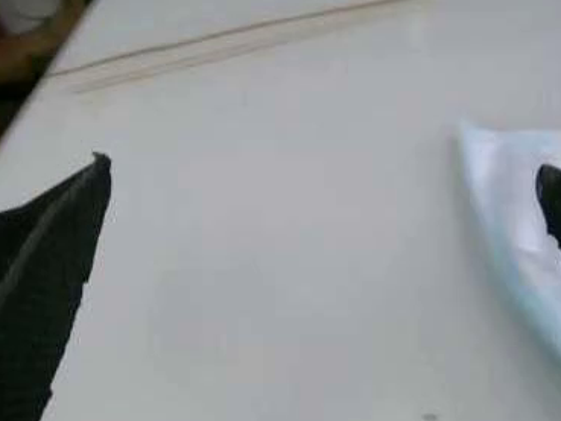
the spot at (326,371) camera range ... 26.3 cm
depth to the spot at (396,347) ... 26.0 cm
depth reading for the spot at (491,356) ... 24.6 cm
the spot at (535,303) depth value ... 25.3 cm
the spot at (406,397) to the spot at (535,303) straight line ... 7.6 cm
